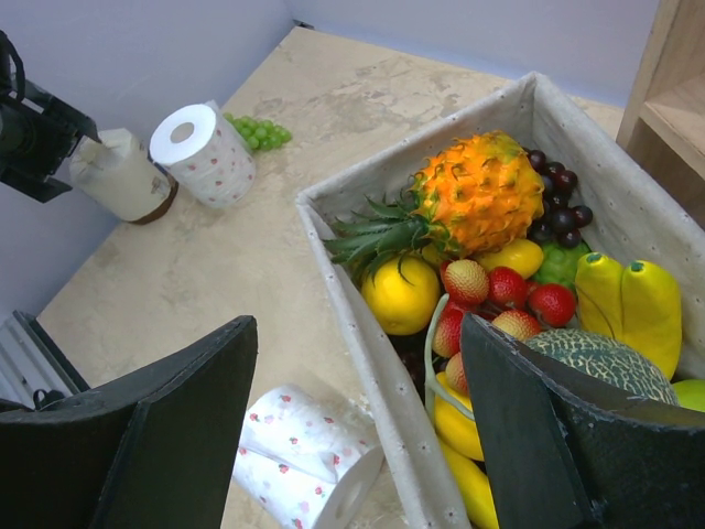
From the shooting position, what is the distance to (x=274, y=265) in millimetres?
603

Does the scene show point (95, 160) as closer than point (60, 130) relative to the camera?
No

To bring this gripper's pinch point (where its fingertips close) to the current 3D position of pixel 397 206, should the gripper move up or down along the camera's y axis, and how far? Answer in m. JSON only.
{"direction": "up", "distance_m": 0.076}

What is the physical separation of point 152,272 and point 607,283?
0.61 metres

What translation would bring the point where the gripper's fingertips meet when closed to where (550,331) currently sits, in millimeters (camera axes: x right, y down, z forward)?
(129, 22, 141)

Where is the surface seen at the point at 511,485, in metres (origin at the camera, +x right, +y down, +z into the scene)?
(0.034, 0.049, 0.098)

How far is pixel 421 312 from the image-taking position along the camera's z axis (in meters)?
0.40

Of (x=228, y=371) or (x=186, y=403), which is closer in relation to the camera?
(x=186, y=403)

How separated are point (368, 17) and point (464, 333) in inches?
28.54

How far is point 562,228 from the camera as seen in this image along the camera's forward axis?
390 millimetres

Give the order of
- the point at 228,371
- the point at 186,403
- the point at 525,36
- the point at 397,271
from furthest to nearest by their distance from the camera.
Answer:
the point at 525,36, the point at 397,271, the point at 228,371, the point at 186,403

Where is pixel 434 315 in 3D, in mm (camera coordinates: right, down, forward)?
(59, 36, 349)

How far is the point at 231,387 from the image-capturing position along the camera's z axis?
12.0cm

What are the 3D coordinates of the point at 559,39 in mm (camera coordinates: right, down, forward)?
(249, -293, 540)

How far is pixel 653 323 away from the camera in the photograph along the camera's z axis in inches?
12.24

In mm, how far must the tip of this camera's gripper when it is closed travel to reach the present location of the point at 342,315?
189

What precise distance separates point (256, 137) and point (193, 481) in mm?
658

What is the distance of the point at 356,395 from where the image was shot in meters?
0.49

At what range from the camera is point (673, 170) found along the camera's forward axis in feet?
1.09

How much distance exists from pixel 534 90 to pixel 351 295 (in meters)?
0.24

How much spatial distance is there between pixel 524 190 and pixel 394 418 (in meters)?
0.20

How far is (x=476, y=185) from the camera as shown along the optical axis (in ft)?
1.09

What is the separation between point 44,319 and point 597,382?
0.83 m

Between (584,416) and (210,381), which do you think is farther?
(210,381)

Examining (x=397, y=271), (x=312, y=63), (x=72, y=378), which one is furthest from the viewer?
(x=312, y=63)

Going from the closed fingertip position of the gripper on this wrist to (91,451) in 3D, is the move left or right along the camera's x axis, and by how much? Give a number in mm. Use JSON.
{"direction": "left", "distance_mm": 36}

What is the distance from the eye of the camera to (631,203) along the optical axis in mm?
324
